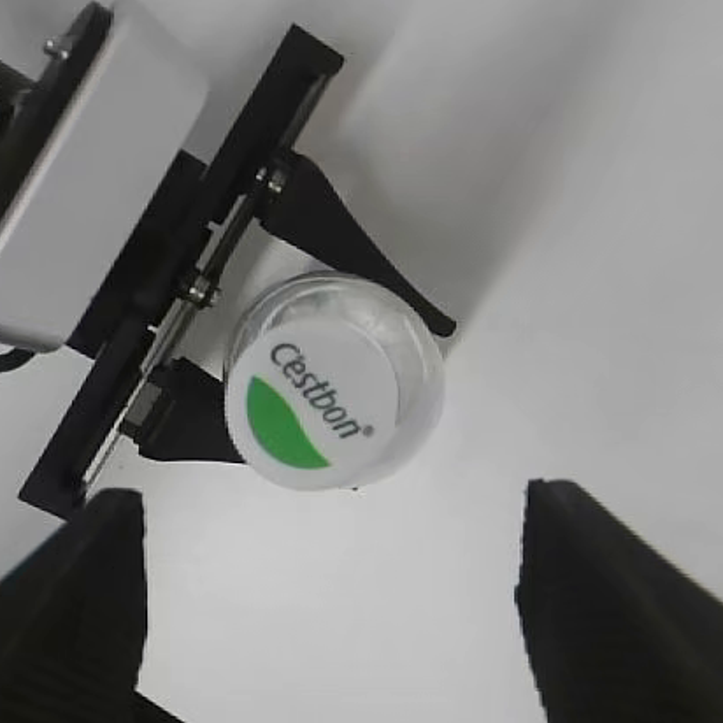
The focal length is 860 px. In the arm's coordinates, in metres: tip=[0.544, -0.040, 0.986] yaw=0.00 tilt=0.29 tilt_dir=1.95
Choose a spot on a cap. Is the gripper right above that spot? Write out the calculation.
Cap: pixel (325, 406)
Where the gripper would land: (347, 496)
Error right in the picture: about -0.004 m
Error up in the picture: about 0.016 m
Picture right, in the arm's axes = (cos(yaw), sin(yaw)) = (cos(0.00), sin(0.00)) = (1.000, 0.000)
Picture up, in the arm's axes = (-sin(yaw), cos(yaw)) = (0.000, 1.000)
Move = error right * picture right + error up * picture up = -0.004 * (1.000, 0.000) + 0.016 * (0.000, 1.000) = (-0.004, 0.016) m
Target = tip + move = (0.544, -0.040) + (-0.004, 0.016) = (0.540, -0.024) m
Distance to move = sqrt((-0.004)^2 + 0.016^2) = 0.016 m
Lined up (within 0.02 m)? 0.016 < 0.02, so yes
